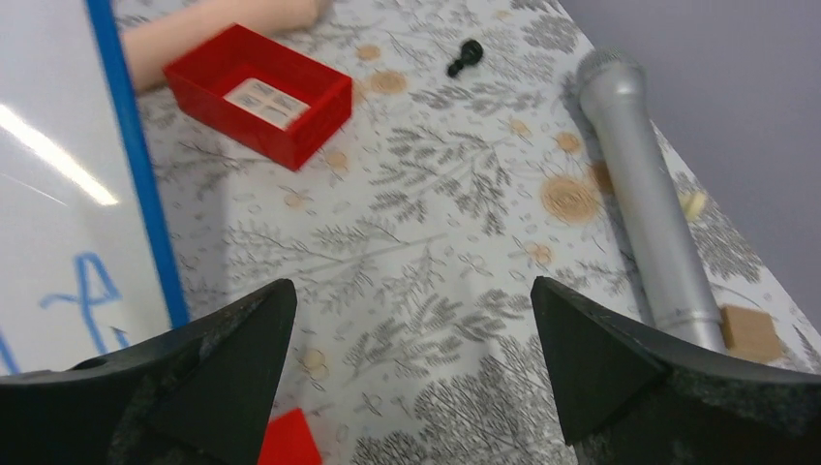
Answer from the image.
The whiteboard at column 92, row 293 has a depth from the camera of 14.8 cm.
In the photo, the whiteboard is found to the left of the gripper.
